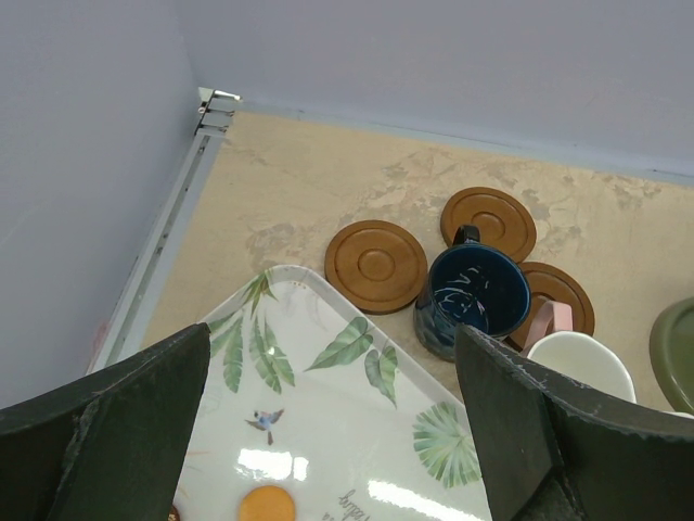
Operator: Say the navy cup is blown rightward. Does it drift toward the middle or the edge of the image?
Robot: The edge
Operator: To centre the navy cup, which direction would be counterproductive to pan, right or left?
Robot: Left
